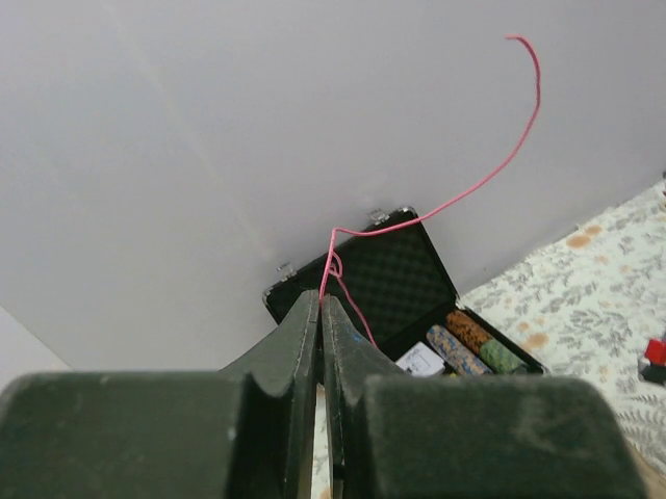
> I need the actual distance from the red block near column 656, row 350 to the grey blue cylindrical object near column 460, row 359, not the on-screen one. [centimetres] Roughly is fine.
They're about 30 centimetres apart.
